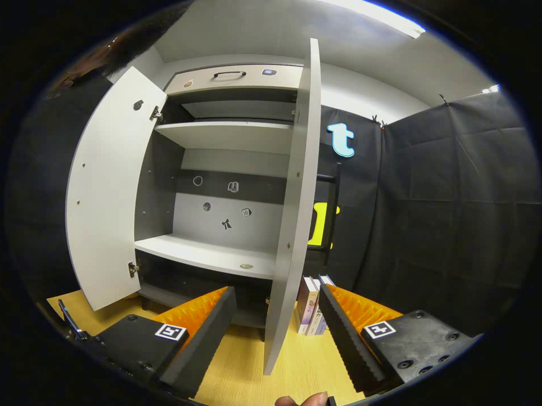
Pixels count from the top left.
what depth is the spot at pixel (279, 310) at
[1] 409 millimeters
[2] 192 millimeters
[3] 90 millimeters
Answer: 2
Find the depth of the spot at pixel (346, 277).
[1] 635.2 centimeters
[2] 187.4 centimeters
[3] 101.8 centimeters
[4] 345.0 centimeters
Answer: 3
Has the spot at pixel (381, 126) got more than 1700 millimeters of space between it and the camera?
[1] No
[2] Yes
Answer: 1
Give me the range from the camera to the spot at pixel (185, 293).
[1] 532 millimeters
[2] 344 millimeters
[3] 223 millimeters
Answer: 1
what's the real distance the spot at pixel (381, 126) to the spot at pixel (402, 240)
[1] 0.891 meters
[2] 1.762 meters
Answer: 1
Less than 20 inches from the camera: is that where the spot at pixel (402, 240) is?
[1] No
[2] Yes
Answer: 1
